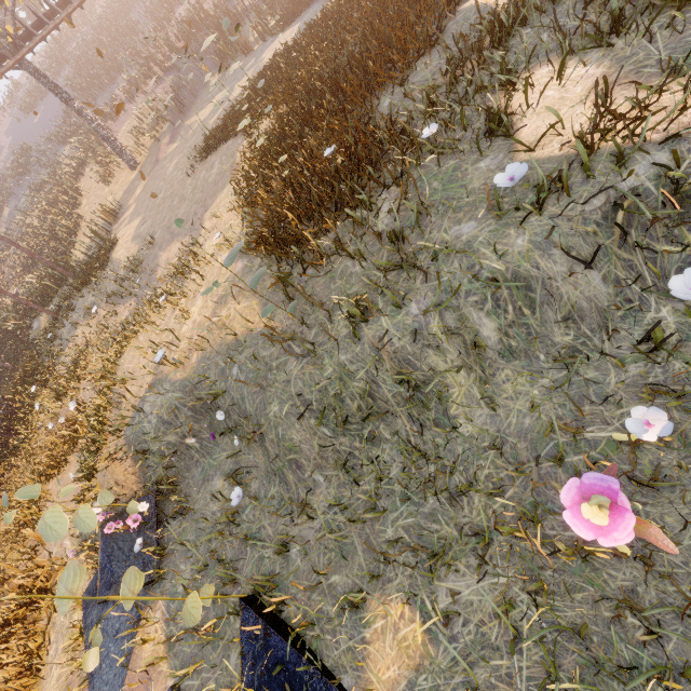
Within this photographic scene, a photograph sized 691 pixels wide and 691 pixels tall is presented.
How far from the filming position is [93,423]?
7.36 metres

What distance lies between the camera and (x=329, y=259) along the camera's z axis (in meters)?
4.17

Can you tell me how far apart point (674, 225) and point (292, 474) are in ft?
14.1

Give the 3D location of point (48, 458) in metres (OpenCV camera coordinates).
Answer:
(-7.97, 3.02, 9.26)

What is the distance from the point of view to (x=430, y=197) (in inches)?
152

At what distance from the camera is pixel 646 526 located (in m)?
2.07

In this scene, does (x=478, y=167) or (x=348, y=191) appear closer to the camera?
(x=478, y=167)

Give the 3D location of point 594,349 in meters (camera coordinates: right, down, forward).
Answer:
(2.24, 0.03, 3.11)

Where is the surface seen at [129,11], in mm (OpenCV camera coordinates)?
(-26179, -40410, 41781)

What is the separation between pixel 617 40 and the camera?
3.32 meters

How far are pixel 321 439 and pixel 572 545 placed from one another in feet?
7.74

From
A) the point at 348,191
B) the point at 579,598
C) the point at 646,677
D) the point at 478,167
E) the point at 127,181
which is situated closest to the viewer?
the point at 646,677

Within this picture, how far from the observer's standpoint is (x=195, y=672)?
3904mm

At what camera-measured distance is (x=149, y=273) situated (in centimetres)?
1145

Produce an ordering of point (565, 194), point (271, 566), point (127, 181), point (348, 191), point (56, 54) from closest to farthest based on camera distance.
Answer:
point (565, 194) < point (271, 566) < point (348, 191) < point (127, 181) < point (56, 54)

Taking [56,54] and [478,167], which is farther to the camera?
[56,54]

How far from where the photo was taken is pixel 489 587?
2740 mm

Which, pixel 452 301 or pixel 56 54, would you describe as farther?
pixel 56 54

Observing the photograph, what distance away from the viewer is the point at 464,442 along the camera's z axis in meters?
3.42

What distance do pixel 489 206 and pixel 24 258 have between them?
37.6m

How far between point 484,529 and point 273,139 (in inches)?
307

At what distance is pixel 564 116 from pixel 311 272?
3.06 metres

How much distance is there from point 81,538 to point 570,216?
862 centimetres
